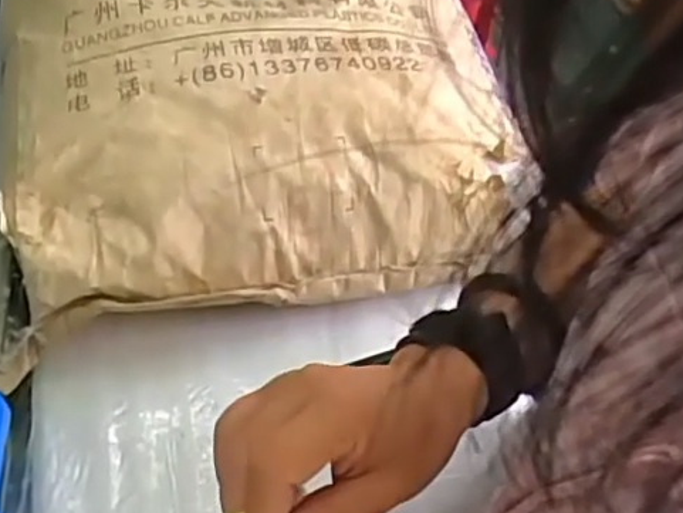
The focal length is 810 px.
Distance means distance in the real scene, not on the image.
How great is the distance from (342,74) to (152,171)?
0.178m

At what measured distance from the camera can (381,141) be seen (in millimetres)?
644

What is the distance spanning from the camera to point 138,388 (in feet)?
1.999

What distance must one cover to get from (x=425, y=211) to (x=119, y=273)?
0.239 m

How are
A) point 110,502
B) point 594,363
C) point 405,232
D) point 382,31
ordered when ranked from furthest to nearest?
point 382,31 → point 405,232 → point 110,502 → point 594,363

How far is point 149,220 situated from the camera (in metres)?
0.591

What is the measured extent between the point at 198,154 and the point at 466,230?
0.725 ft

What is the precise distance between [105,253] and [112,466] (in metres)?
0.151

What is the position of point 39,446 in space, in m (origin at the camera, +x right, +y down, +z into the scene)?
(-0.217, 0.136, 0.581)

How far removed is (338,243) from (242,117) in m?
0.124

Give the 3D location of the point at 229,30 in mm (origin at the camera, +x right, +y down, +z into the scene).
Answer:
(-94, -189, 663)

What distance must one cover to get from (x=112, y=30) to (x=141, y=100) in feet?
0.289

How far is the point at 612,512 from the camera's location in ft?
1.075

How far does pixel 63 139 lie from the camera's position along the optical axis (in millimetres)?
616

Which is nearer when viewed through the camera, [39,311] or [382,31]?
[39,311]

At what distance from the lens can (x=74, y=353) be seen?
0.604 meters

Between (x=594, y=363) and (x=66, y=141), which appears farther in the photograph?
(x=66, y=141)

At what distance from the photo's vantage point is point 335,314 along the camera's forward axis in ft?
2.141

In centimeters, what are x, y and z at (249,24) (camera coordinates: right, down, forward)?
(-7.9, -19.7, 67.4)

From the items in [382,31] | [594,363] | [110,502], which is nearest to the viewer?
[594,363]

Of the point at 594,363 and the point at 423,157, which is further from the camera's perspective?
the point at 423,157

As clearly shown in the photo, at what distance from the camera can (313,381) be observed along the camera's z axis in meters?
0.359

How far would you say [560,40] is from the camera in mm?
1869
